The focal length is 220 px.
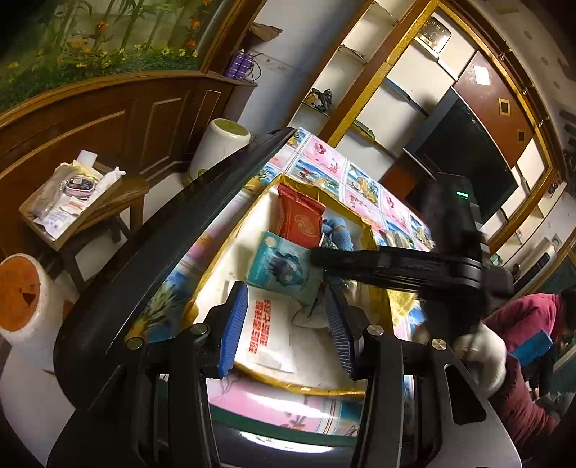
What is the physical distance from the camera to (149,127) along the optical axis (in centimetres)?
84.9

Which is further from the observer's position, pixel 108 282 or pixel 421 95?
pixel 421 95

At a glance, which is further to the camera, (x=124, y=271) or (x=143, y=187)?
(x=143, y=187)

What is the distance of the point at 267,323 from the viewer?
0.590 ft

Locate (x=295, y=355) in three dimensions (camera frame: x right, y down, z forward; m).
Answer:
(0.009, 0.107, 0.177)

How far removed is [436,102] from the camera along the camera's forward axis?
1.202 meters

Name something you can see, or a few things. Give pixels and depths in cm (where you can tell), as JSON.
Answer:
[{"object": "teal tissue pack", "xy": [284, 268], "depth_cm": 21.4}, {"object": "blue cloth", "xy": [340, 234], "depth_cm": 31.9}, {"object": "red pouch", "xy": [301, 221], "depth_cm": 29.2}, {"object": "gold-rimmed tray", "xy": [373, 291]}]

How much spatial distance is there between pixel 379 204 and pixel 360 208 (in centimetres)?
14.4

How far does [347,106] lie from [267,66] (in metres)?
0.697

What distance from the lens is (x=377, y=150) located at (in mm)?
1575

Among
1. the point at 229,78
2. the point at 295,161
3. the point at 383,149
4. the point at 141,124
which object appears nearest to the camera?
the point at 295,161

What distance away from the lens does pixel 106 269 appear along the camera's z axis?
0.490 ft

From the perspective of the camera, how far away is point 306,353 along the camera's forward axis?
0.185 metres

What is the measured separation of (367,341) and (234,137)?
124.1 centimetres

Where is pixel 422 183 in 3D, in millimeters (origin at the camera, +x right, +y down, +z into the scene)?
(1181, -450, 1615)

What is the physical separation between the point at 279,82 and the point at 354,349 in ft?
5.943

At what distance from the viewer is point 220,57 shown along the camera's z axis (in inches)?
41.02

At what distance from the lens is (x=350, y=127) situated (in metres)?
1.495
